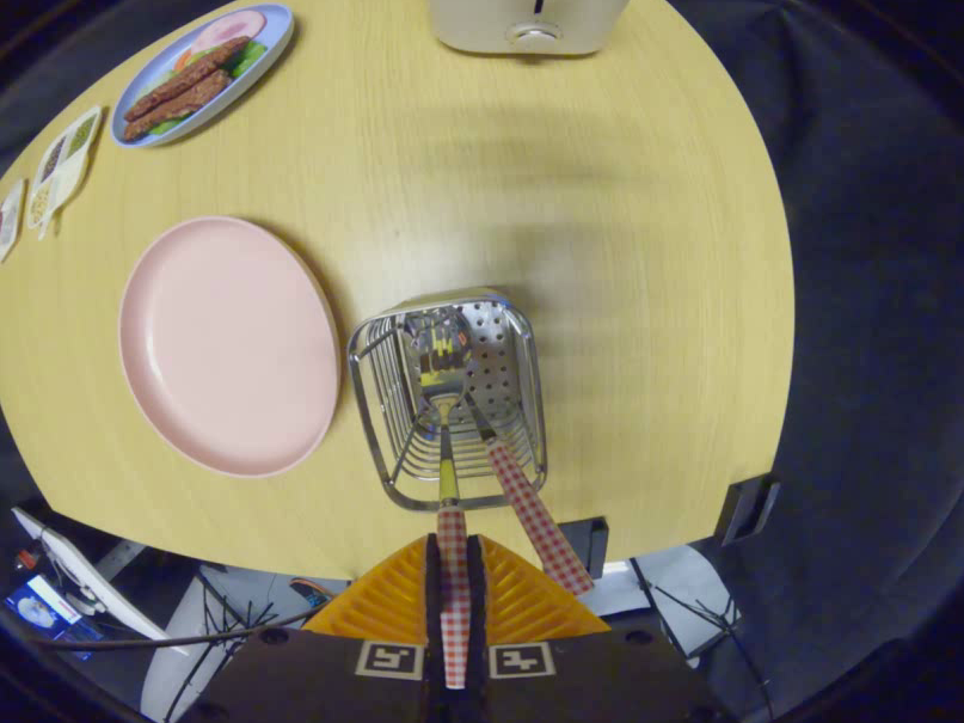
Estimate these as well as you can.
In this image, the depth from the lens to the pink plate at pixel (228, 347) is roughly 247 mm.
